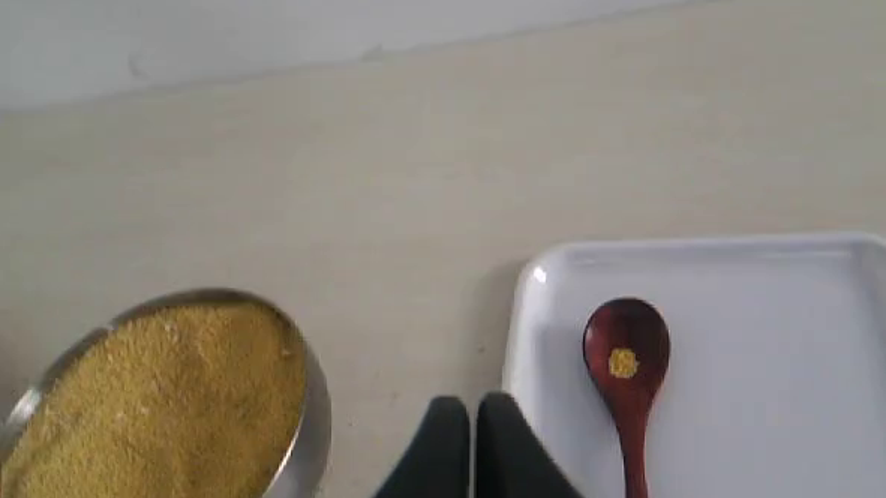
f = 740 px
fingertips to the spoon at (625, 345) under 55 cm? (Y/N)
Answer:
Y
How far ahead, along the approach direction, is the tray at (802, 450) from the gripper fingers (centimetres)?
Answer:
16.5 cm or so.
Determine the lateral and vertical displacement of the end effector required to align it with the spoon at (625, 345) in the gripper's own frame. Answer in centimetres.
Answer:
The gripper should go 7.7 cm to the right and 9.9 cm down.
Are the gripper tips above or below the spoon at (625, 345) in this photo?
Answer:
In the photo, the gripper tips are below the spoon at (625, 345).
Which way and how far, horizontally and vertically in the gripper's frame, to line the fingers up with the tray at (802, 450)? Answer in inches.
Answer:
To center the tray at (802, 450) on the tool axis, the gripper moves 5.6 in to the right and 4.7 in down.
